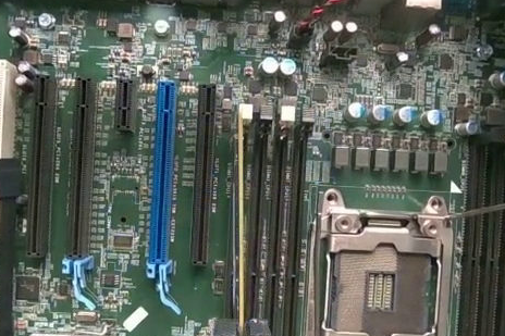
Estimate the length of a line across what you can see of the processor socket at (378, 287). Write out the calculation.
True size: about 7.6 cm
Edges: (309, 286), (450, 290)
Size in the image = sqrt((450 - 309)^2 + (290 - 286)^2) = 141 px
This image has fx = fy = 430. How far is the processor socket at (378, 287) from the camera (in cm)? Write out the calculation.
Distance from the camera = focal length * true size / size in the image = 430 * 7.6 / 141 = 23.2 cm
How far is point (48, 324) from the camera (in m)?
0.219
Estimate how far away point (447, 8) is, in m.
0.224
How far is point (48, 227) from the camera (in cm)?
21.7
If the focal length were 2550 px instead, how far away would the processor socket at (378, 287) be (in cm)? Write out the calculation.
Distance from the camera = focal length * true size / size in the image = 2550 * 7.6 / 141 = 137.4 cm
